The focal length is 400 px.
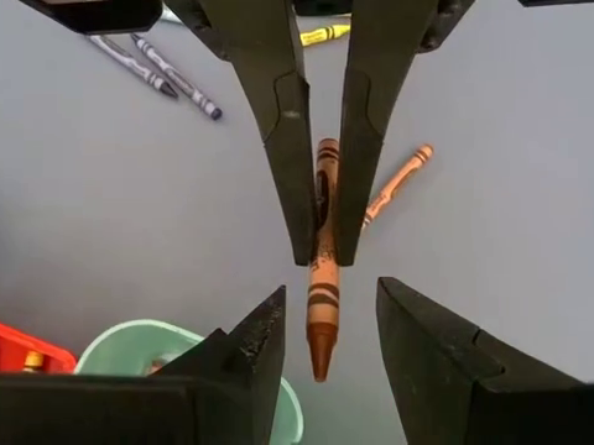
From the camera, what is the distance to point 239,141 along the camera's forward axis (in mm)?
272

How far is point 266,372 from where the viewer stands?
2.61 inches

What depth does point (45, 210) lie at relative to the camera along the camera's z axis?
0.248 m

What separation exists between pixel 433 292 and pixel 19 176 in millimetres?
277

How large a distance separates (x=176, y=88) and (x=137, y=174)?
0.227 feet

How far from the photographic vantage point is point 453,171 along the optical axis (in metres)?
0.281

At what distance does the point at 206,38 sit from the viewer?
4.41 inches

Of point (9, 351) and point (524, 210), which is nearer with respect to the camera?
point (9, 351)

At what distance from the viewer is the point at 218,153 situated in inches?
10.58

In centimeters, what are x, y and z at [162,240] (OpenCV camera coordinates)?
(-8.5, 1.1, 25.0)

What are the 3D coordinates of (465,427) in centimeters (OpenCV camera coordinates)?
(2.6, 3.2, 6.3)

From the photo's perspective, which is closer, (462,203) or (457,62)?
(462,203)

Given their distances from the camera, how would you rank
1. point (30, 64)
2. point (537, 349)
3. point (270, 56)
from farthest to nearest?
point (30, 64) > point (537, 349) > point (270, 56)

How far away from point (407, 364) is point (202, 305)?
0.178m

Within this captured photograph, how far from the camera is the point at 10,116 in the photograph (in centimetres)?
26.2

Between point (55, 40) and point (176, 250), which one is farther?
point (55, 40)

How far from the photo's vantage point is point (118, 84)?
0.276m

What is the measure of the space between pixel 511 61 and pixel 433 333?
1.017ft

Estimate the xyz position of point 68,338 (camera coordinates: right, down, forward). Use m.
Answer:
(-0.134, 0.068, 0.229)

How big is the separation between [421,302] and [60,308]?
0.737 ft

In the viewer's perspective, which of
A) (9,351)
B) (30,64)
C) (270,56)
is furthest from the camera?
(30,64)

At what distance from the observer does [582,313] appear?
0.261m

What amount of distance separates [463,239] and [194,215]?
177mm
